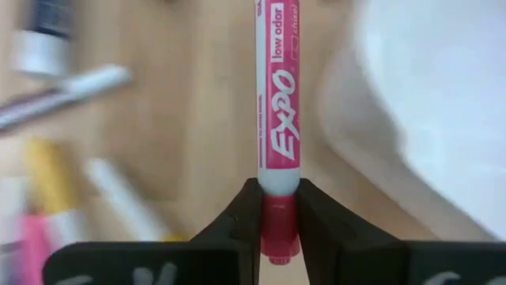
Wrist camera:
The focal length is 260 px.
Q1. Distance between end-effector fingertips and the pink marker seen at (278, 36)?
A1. 2.3 in away.

